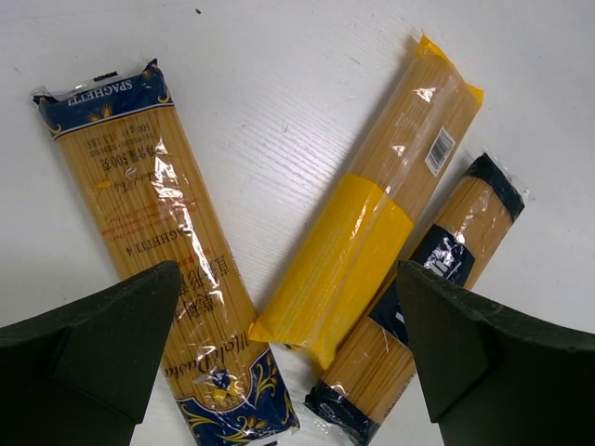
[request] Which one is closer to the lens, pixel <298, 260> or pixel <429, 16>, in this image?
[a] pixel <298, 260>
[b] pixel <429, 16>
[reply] a
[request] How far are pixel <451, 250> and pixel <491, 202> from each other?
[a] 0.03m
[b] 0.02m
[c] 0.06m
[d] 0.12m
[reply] c
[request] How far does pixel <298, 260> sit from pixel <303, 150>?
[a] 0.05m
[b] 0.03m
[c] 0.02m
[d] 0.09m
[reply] d
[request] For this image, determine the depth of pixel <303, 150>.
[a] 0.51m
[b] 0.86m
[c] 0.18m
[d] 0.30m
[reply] d
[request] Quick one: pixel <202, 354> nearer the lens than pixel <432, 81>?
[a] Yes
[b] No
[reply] a
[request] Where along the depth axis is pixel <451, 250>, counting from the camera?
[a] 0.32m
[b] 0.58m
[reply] a
